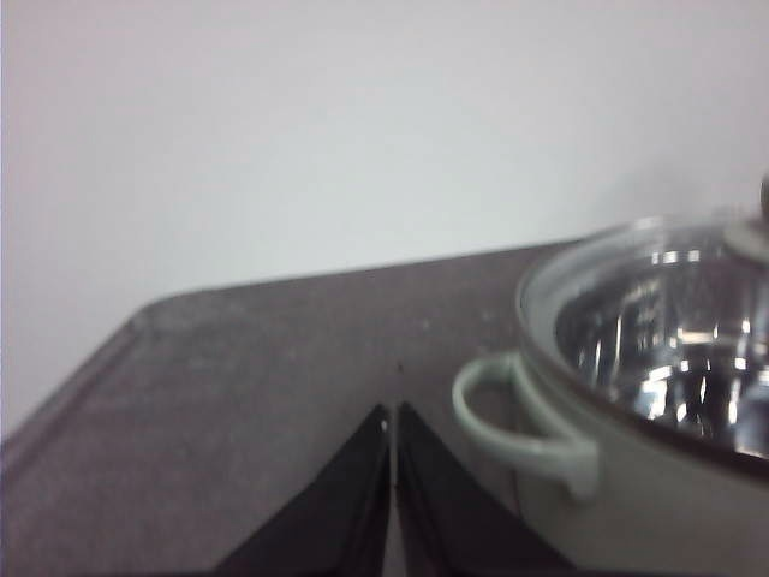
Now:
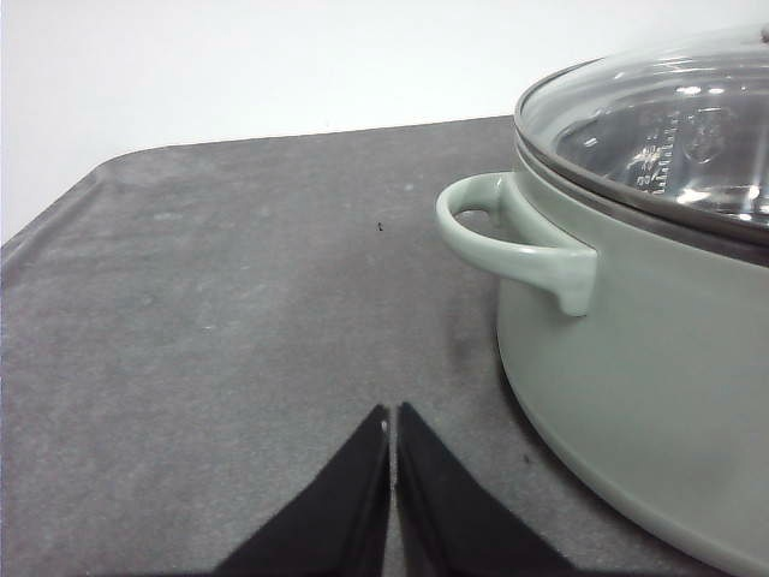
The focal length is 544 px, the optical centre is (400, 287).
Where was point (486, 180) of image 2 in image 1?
[496, 363]
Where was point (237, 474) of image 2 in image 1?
out of view
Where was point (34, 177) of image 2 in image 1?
[75, 320]
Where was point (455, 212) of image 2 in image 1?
[470, 396]
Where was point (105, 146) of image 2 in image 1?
[143, 290]
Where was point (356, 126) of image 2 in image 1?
[374, 263]
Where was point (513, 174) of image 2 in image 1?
[519, 358]
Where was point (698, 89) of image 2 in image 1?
[677, 255]
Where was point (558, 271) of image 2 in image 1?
[563, 465]
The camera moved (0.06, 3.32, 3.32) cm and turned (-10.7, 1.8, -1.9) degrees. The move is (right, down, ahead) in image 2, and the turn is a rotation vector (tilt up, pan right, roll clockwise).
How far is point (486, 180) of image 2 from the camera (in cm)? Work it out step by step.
In image 1: (496, 363)
Lens distortion: small
With the camera's turn undone = (496, 363) rotated by (10.7, -1.8, 1.9) degrees = (477, 264)
Disparity in y = 264 − 180 = 84 px
Pixels from centre = 264 − 287 = -23 px
Depth = (focal length × move down − pixels from centre × move ahead) ÷ disparity = (544 × 3.32 − (-23) × 3.32) ÷ 84 = (1806.08 − (-76.36)) ÷ 84 = 1882.44 ÷ 84 = 22.4 cm
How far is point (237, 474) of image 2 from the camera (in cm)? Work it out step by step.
In image 1: out of view, so can't triangulate
Depth by eye ≈ 26.7 cm
